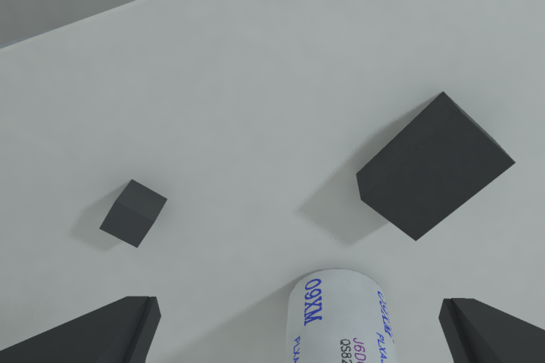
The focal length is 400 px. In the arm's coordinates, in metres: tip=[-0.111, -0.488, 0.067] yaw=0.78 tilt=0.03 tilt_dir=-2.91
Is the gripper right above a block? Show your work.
Block: at (431, 168)
Going straight down, the gripper lands at: (306, 96)
Gap right in the picture ≈ 0.069 m
Gap up in the picture ≈ -0.029 m
Picture right, in the arm's axes = (cos(yaw), sin(yaw)) = (cos(0.78), sin(0.78)) = (0.711, 0.703)
Picture up, in the arm's axes = (-sin(yaw), cos(yaw)) = (-0.703, 0.711)
Move = gap right · picture right + gap up · picture up = 0.069 · (0.711, 0.703) + (-0.029) · (-0.703, 0.711) = (0.069, 0.028) m
Goal = tip + move = (-0.111, -0.488) + (0.069, 0.028) = (-0.042, -0.460) m
Length of the move = √(0.069² + 0.028²) = 0.074 m
Lined up (within 0.02 m)? 0.074 ≥ 0.02, so no
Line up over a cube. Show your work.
Cube: at (133, 213)
Going straight down, the gripper lands at: (306, 96)
Gap right in the picture ≈ -0.105 m
Gap up in the picture ≈ -0.066 m
Picture right, in the arm's axes = (cos(yaw), sin(yaw)) = (cos(0.78), sin(0.78)) = (0.711, 0.703)
Picture up, in the arm's axes = (-sin(yaw), cos(yaw)) = (-0.703, 0.711)
Move = gap right · picture right + gap up · picture up = -0.105 · (0.711, 0.703) + (-0.066) · (-0.703, 0.711) = (-0.028, -0.121) m
Goal = tip + move = (-0.111, -0.488) + (-0.028, -0.121) = (-0.139, -0.609) m
Length of the move = √((-0.028)² + (-0.121)²) = 0.124 m
Lined up already (within 0.02 m)? 0.124 ≥ 0.02, so no
